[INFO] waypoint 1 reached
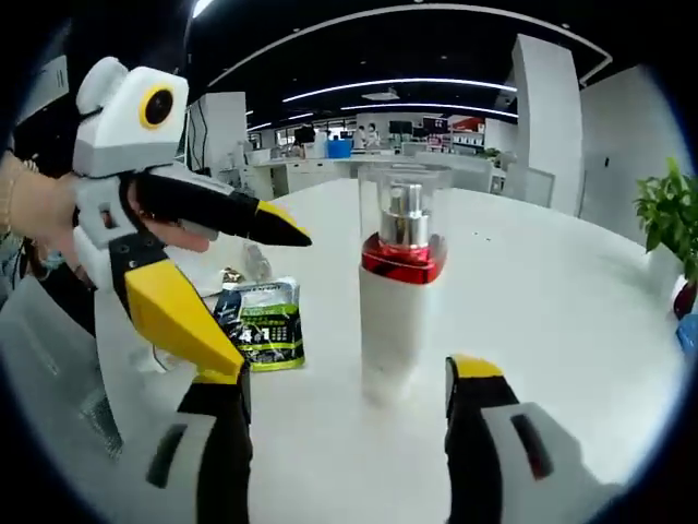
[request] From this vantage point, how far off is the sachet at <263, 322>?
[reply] 0.238 m
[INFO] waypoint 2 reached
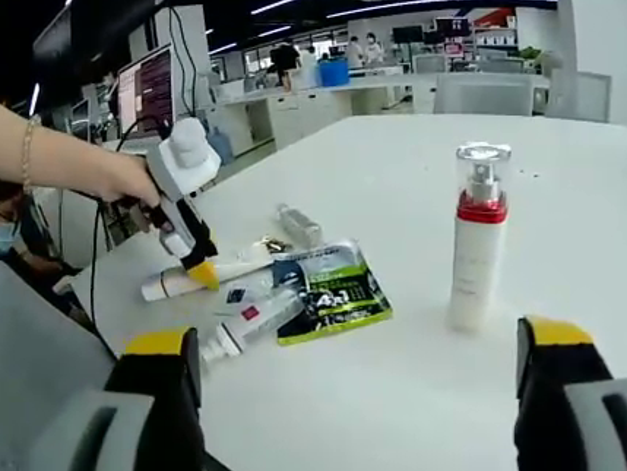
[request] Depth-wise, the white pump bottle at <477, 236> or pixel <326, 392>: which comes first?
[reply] the white pump bottle at <477, 236>
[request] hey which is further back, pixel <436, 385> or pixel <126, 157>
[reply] pixel <126, 157>
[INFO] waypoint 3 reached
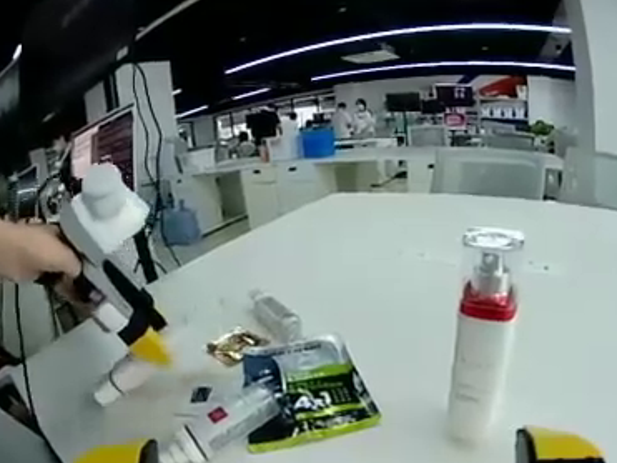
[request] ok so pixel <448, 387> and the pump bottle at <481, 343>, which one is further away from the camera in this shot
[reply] pixel <448, 387>
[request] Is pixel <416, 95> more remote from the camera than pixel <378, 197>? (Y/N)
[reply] Y
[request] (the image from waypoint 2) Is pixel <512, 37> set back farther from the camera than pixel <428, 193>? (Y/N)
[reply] Y
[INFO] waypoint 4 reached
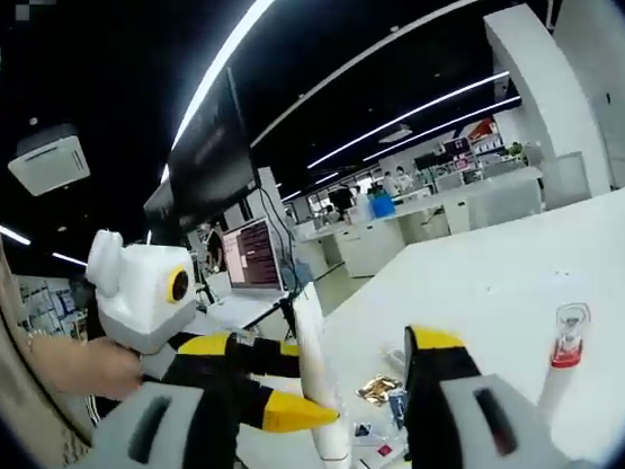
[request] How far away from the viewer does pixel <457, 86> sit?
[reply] 3.189 m
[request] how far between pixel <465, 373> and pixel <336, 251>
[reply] 4.153 m
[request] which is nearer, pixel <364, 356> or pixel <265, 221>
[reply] pixel <364, 356>
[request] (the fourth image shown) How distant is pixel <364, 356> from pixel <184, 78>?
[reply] 2.555 m
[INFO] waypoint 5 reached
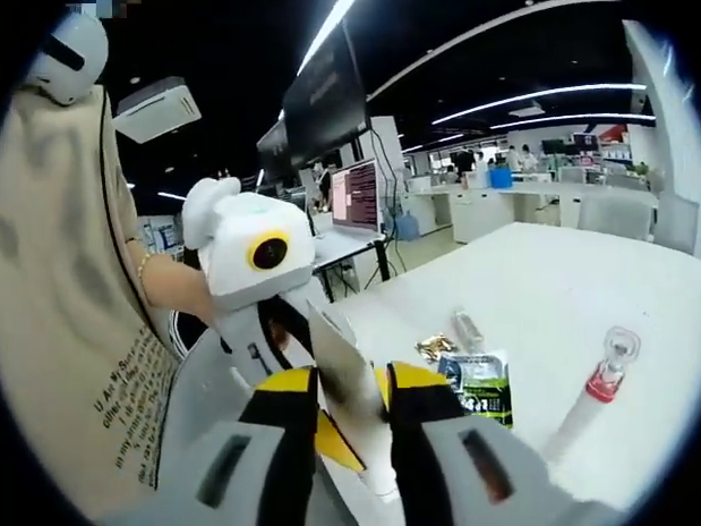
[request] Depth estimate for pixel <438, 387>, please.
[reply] 0.084 m
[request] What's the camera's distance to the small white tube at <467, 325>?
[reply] 0.383 m
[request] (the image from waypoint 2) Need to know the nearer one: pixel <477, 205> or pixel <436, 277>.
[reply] pixel <477, 205>
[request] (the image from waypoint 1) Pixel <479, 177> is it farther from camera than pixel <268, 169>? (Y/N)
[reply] N
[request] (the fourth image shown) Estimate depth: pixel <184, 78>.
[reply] 1.683 m
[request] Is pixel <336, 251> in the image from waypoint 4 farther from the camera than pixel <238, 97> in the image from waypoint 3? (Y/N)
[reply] N
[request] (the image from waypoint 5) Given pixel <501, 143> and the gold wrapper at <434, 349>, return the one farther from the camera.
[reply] pixel <501, 143>
